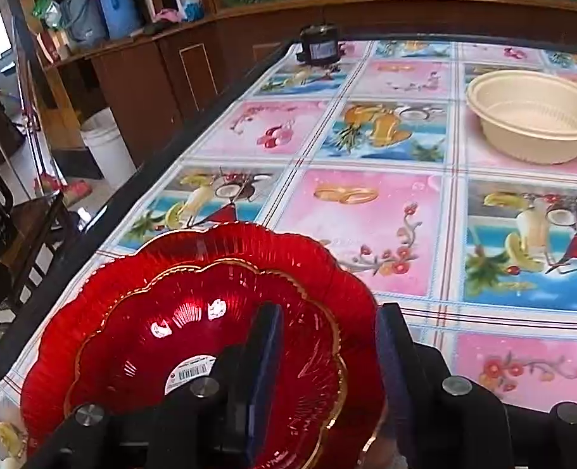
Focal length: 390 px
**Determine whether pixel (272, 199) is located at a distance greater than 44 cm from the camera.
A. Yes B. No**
B

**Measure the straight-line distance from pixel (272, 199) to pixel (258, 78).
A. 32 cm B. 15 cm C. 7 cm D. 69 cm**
A

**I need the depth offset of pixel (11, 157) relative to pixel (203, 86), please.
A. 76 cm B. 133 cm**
B

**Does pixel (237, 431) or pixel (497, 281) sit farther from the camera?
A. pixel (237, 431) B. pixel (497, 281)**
B

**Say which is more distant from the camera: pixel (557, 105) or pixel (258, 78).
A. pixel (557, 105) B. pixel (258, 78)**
B

